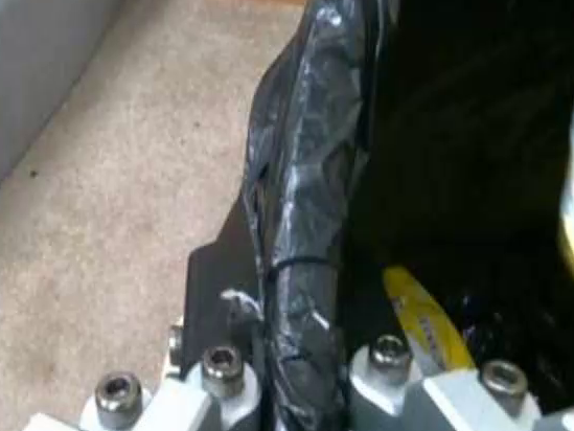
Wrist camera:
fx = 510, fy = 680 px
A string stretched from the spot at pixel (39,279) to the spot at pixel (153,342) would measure 0.15 meters.
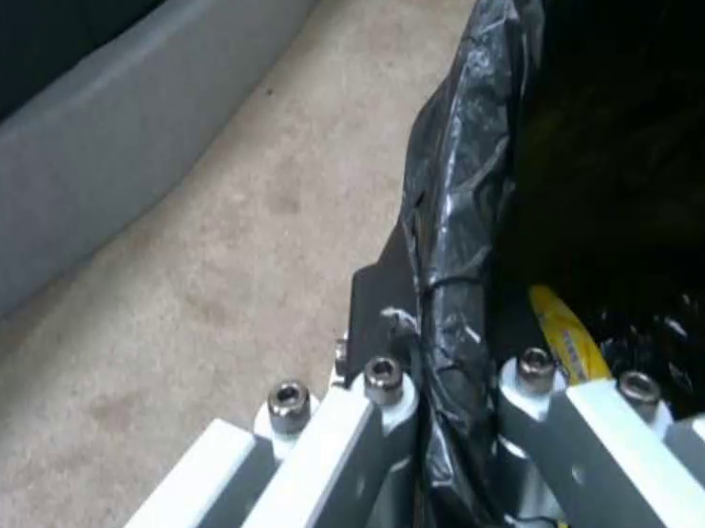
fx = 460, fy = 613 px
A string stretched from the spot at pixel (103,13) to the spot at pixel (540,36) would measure 0.60 meters.
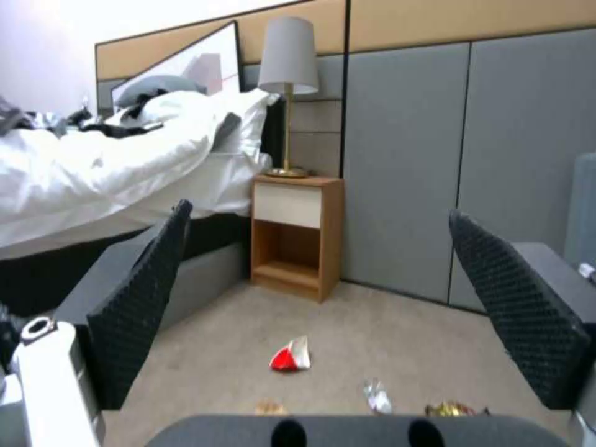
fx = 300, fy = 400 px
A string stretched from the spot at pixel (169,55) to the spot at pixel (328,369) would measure 1.80 meters.
